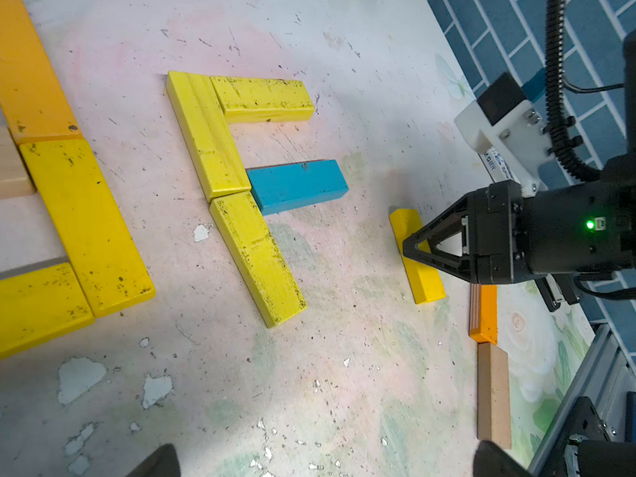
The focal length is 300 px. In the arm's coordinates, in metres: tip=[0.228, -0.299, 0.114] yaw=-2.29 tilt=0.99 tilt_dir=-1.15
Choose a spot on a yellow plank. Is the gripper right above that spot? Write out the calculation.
Yellow plank: at (66, 174)
Spot straight below the gripper: (231, 429)
Offset right in the picture ≈ -0.106 m
Offset up in the picture ≈ 0.118 m
Picture right, in the arm's axes = (cos(yaw), sin(yaw)) = (cos(-2.29), sin(-2.29)) = (-0.659, -0.752)
Picture up, in the arm's axes = (-sin(yaw), cos(yaw)) = (0.752, -0.659)
Move = offset right × picture right + offset up × picture up = -0.106 × (-0.659, -0.752) + 0.118 × (0.752, -0.659) = (0.159, 0.002) m
Target = tip + move = (0.228, -0.299) + (0.159, 0.002) = (0.387, -0.297) m
Length of the move = √(0.159² + 0.002²) = 0.159 m
Lined up (within 0.02 m)? 0.159 ≥ 0.02, so no
